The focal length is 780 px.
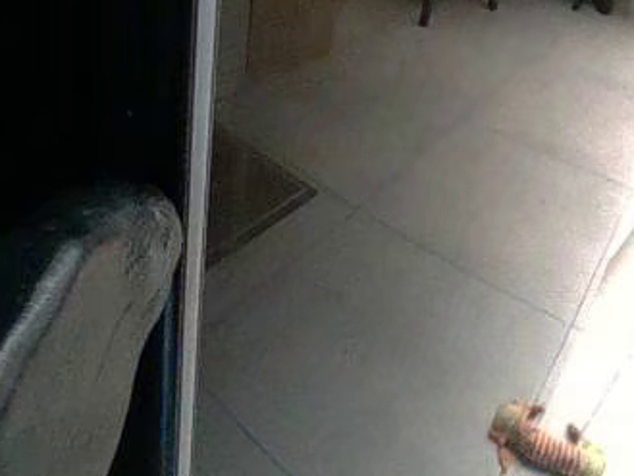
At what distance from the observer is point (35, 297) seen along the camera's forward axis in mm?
68

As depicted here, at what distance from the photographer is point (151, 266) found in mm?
92

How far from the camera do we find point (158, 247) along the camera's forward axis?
0.313ft

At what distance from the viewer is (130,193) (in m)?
0.093

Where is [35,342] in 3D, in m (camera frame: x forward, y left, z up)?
(0.067, 0.023, -0.008)

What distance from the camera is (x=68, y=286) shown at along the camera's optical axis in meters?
0.072

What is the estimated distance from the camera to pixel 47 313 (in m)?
0.069

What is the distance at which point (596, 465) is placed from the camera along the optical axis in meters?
1.079

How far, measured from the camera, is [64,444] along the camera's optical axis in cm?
7.2

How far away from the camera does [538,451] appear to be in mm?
1079

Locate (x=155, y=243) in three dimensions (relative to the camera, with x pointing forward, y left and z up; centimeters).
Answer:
(9.3, 1.9, -0.1)
